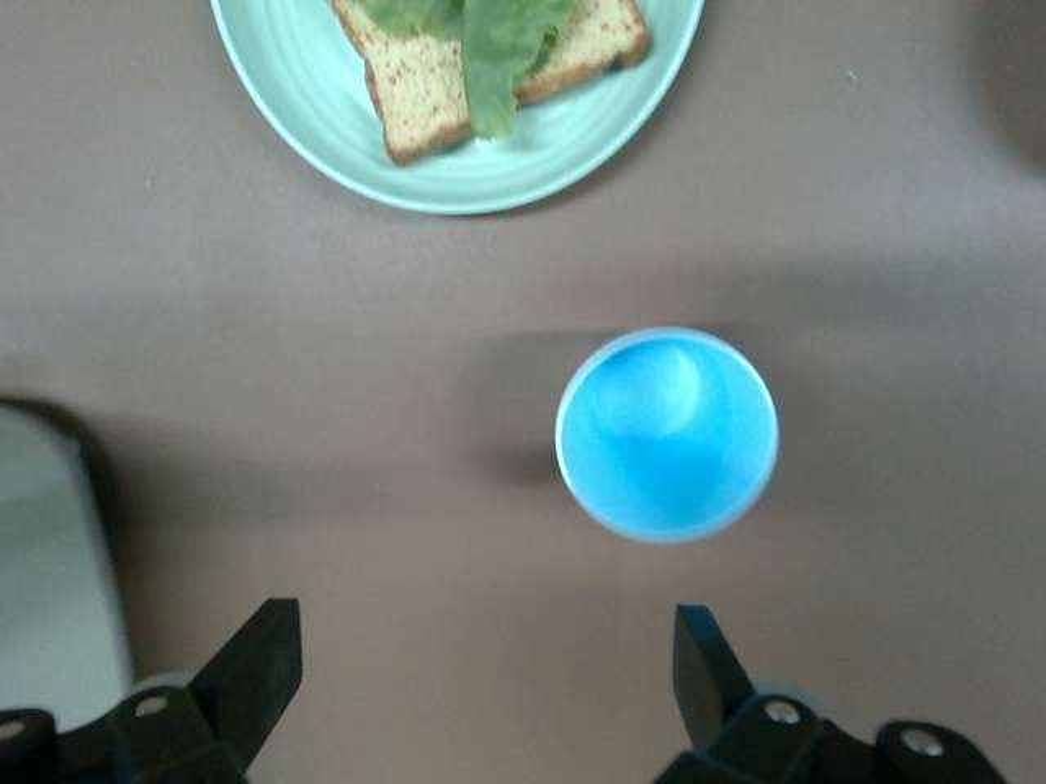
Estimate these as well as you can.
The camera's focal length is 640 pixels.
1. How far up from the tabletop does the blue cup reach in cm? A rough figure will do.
8 cm.
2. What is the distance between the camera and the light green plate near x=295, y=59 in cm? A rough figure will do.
27 cm.
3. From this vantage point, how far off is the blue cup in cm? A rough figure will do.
31 cm.
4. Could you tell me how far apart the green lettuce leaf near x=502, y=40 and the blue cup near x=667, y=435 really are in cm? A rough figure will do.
18 cm.
